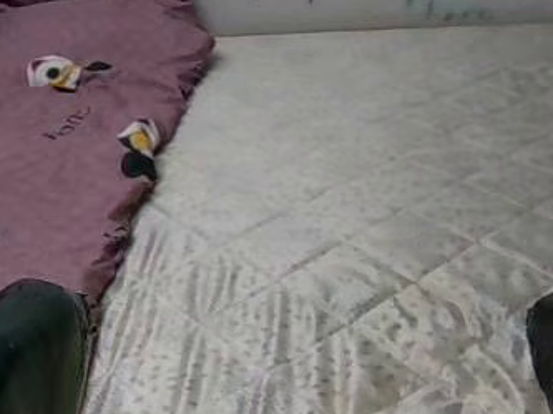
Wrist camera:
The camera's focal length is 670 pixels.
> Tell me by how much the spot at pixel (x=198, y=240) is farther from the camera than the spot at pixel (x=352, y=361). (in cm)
17.8
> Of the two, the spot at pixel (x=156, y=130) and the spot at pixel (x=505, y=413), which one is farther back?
spot at pixel (x=156, y=130)
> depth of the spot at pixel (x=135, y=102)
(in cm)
100.8
